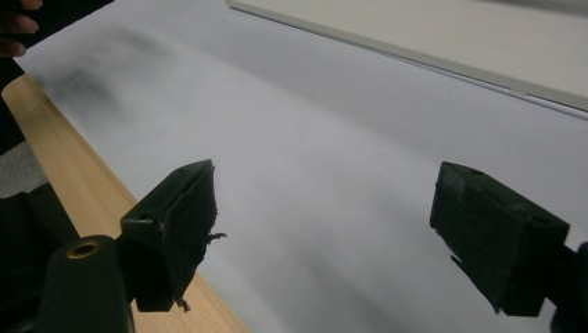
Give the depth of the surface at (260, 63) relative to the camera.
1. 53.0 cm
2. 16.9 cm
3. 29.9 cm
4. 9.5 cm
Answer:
3
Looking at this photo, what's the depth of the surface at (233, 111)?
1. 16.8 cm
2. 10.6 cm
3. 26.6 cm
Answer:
3
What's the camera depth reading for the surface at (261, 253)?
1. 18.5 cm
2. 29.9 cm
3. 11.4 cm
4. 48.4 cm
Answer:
1
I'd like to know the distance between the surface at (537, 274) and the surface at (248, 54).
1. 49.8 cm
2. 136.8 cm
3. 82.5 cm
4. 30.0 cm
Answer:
4
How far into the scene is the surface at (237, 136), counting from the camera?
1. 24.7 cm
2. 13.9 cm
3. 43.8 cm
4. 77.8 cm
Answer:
1
